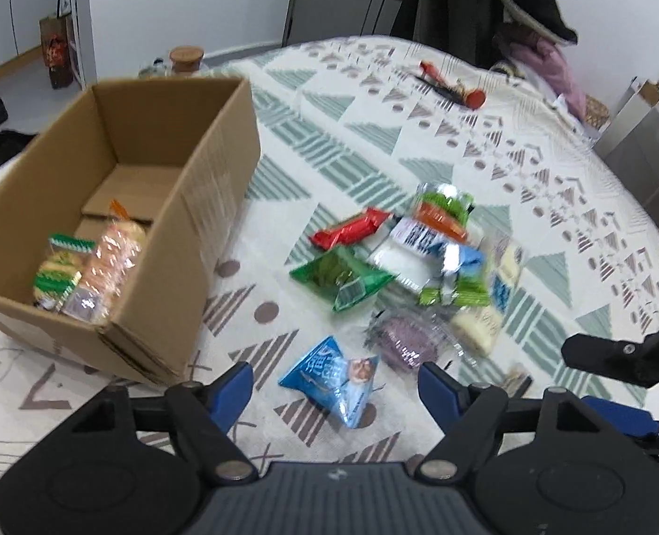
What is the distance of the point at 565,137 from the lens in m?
0.487

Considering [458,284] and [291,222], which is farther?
[291,222]

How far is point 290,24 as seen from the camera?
1.350 m

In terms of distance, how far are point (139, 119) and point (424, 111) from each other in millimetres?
356

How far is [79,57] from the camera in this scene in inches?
36.94

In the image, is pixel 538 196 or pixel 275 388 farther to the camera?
pixel 538 196

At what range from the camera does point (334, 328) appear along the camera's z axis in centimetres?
22.3

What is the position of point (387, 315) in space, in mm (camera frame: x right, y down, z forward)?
(38, 31, 225)

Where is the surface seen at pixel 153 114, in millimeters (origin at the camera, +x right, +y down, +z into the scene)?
(-141, -125, 237)

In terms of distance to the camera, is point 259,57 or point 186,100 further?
point 259,57

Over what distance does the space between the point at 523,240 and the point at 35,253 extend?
43.2 centimetres

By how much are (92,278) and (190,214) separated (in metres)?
0.084

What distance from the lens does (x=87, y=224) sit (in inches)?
9.51

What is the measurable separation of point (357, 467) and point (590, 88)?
111.6 centimetres

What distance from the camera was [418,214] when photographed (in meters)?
0.282

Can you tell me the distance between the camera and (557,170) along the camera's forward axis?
43.2 centimetres

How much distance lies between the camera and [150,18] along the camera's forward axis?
89.8 centimetres

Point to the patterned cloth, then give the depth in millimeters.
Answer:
(553, 215), 354 millimeters
